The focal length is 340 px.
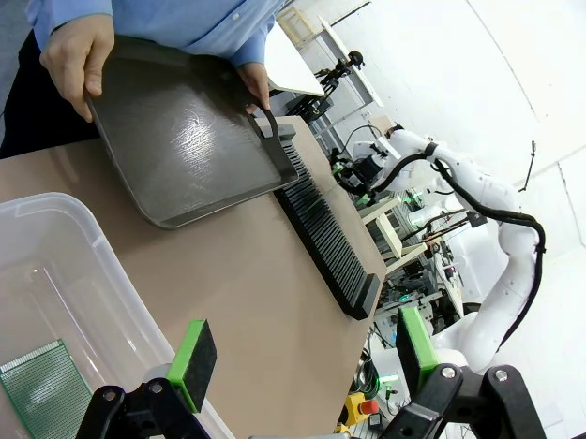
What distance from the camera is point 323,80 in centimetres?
214.7

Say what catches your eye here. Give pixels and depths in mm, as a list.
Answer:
- black tray (196, 138): 486 mm

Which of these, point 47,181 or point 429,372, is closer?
point 429,372

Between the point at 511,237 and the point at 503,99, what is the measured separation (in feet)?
11.86

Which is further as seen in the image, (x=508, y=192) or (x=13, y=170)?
(x=508, y=192)

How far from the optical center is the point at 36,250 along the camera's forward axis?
0.838ft

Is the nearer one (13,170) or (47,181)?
(13,170)

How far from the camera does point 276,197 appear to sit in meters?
0.72

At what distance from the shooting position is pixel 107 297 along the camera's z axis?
253 mm

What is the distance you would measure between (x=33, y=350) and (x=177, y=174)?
0.28 meters

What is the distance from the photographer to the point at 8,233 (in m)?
0.20

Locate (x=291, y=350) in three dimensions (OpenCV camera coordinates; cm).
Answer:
(-0.3, 21.8, 53.6)

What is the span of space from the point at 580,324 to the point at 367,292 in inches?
146.69

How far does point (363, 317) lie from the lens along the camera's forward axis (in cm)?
74.6

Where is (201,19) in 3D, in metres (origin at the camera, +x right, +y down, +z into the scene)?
(-0.145, -0.317, 0.460)

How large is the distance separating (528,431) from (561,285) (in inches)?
185.70

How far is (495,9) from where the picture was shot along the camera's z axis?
3011 millimetres

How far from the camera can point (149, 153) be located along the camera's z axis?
0.39 meters
